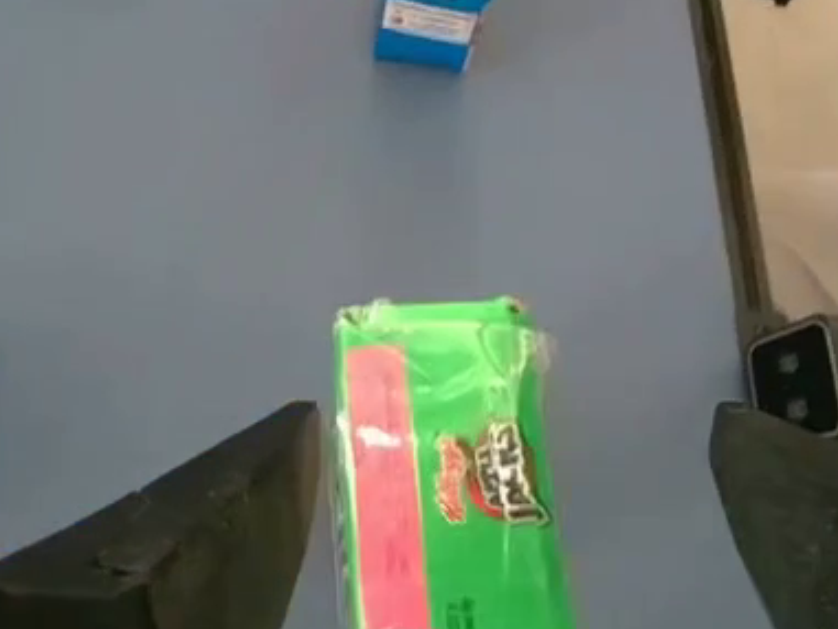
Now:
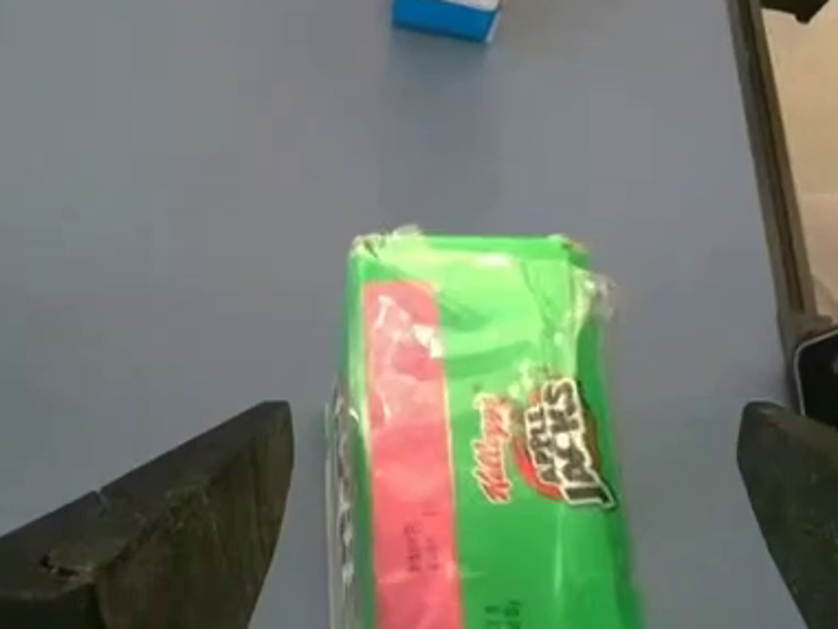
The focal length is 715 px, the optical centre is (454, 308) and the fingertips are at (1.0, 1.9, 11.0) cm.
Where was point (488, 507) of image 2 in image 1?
[448, 527]
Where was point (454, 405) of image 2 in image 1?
[420, 446]
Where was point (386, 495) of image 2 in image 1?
[367, 522]
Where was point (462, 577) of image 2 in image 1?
[429, 582]
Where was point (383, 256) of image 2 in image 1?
[361, 325]
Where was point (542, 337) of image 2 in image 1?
[489, 389]
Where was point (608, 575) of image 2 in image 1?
[542, 576]
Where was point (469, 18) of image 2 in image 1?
[445, 51]
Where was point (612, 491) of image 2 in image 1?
[547, 510]
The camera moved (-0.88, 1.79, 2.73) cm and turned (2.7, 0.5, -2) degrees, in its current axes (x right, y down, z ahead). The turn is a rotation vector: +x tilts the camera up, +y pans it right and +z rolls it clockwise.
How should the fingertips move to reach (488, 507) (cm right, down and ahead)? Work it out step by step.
In image 1: (448, 527)
Lens distortion: small
With the camera's turn undone = (448, 527) rotated by (-2.7, -0.5, 2) degrees = (433, 564)
Shift in y = 564 - 507 = 57 px
Pixels from centre = 564 - 308 = 256 px
Depth = (focal length × move down - pixels from centre × move ahead) / shift = (715 × 1.79 - 256 × 2.73) / 57 = (1279.85 - 698.88) / 57 = 580.97 / 57 = 10.2 cm
Right of the camera = (x - centre x) × depth / focal length = (488 - 454) × 10.2 / 715 = 0.5 cm
Down from the camera = (y - centre y) × depth / focal length = (507 - 308) × 10.2 / 715 = 2.8 cm
From the fingertips = (right, down, depth) - fingertips = (0.5, 2.8, 10.2) - (1.0, 1.9, 11.0) = (-0.5, 0.9, -0.8) cm
Between the fingers? yes
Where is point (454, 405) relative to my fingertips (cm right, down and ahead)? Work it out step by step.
In image 1: (420, 446)
Lens distortion: small
With the camera's turn undone = (420, 446) rotated by (-2.7, -0.5, 2) degrees = (408, 480)
Shift in y = 480 - 405 = 75 px
Pixels from centre = 480 - 308 = 172 px
Depth = (focal length × move down - pixels from centre × move ahead) / shift = (715 × 1.79 - 172 × 2.73) / 75 = (1279.85 - 469.56) / 75 = 810.29 / 75 = 10.8 cm
Right of the camera = (x - centre x) × depth / focal length = (454 - 454) × 10.8 / 715 = 0.0 cm
Down from the camera = (y - centre y) × depth / focal length = (405 - 308) × 10.8 / 715 = 1.5 cm
From the fingertips = (right, down, depth) - fingertips = (0.0, 1.5, 10.8) - (1.0, 1.9, 11.0) = (-1.0, -0.4, -0.2) cm
Between the fingers? yes
